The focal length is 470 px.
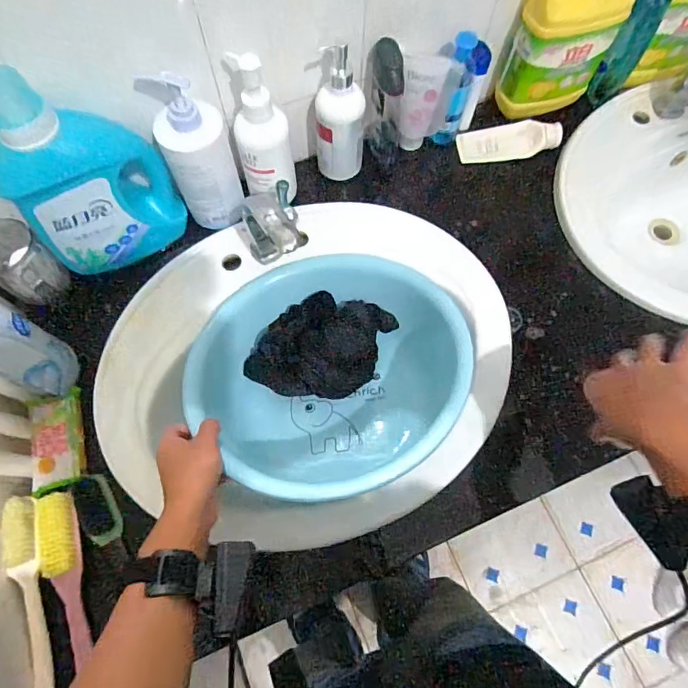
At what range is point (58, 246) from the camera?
0.577 meters

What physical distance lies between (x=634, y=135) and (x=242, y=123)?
63.8 centimetres

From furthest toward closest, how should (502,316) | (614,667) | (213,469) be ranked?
1. (614,667)
2. (502,316)
3. (213,469)

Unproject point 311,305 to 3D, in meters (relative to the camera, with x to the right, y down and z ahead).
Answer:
(-0.046, -0.054, 0.657)

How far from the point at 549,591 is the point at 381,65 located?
1.299m

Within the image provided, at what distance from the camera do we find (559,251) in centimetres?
69.3

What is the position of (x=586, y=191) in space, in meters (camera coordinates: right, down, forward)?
(0.419, -0.265, 0.808)

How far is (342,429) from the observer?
2.071 ft

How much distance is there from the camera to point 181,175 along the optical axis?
579 mm

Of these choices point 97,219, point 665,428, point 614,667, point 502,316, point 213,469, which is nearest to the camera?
point 665,428

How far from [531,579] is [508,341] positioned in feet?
3.008

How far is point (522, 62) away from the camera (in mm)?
677

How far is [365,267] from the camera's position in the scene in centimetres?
65.3

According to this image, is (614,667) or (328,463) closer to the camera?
(328,463)

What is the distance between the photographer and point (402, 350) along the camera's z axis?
2.144ft

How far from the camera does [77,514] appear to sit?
0.534 meters

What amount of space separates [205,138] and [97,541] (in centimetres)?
48.4

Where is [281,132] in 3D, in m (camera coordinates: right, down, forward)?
(-0.081, -0.274, 0.604)

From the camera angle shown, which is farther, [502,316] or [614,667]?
[614,667]

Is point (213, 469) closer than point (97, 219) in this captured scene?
Yes

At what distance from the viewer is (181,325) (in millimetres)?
630

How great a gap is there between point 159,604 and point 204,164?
469 millimetres

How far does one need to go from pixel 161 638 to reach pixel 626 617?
1291mm
